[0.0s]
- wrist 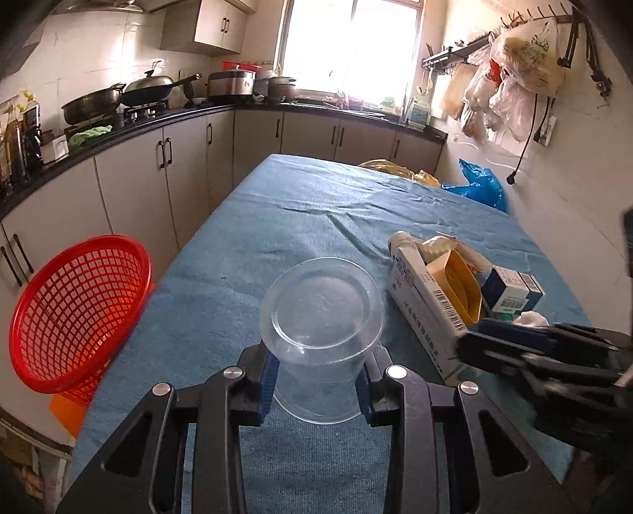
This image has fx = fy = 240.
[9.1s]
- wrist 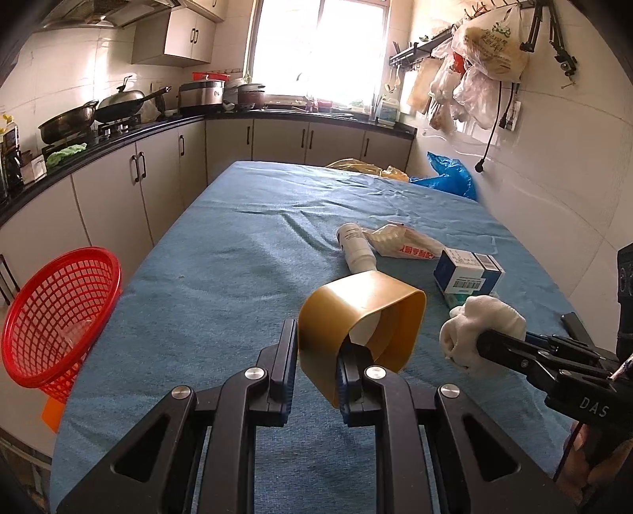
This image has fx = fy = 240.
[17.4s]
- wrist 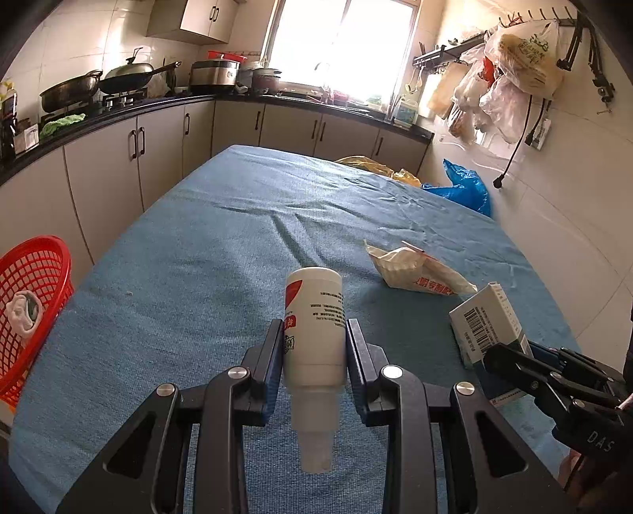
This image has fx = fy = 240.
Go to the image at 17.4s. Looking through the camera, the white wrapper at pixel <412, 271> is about 0.21 meters away.
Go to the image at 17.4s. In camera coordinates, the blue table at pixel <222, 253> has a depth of 0.21 meters.
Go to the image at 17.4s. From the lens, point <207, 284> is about 0.18 meters away.
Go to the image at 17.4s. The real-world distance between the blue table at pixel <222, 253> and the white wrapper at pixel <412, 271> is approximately 0.17 meters.
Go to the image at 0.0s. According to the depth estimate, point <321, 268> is 0.11 meters from the camera.
